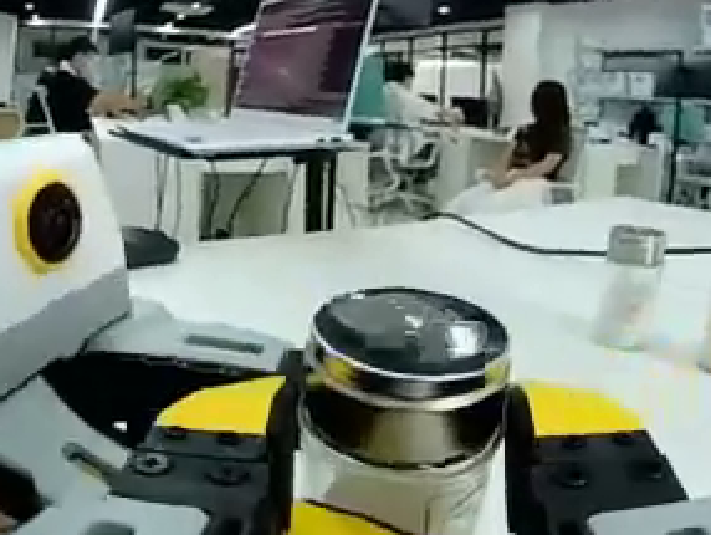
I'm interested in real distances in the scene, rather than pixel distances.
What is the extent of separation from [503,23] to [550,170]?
3.429 m

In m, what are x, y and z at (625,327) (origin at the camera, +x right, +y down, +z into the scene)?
(0.189, 0.051, 0.341)

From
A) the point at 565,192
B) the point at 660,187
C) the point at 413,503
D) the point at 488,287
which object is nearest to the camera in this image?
the point at 413,503

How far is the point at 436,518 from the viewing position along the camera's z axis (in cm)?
10.6

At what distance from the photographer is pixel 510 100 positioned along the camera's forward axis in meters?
5.333

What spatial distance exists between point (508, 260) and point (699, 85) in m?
3.361

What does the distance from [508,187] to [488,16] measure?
3.727 m

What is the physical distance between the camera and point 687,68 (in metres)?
2.902

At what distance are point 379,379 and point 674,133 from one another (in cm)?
373.5

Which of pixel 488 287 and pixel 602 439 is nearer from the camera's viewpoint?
pixel 602 439

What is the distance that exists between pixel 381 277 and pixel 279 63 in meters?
0.498

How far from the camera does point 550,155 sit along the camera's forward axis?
8.449 ft

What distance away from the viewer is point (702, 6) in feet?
13.018

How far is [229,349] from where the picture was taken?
0.163m

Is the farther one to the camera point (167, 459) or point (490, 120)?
point (490, 120)

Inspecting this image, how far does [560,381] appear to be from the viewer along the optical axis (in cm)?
31.2

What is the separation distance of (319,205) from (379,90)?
1087 millimetres

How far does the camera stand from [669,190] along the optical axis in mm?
3268

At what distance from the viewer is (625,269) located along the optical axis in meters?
0.334

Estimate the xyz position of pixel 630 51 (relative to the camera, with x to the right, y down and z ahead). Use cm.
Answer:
(280.8, -210.3, 448.3)

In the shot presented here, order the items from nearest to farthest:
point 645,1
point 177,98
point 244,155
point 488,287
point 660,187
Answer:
point 488,287 < point 244,155 < point 177,98 < point 660,187 < point 645,1

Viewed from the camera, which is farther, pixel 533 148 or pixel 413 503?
pixel 533 148

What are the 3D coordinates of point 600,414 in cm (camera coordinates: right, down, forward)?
(4.5, 3.0, 9.0)
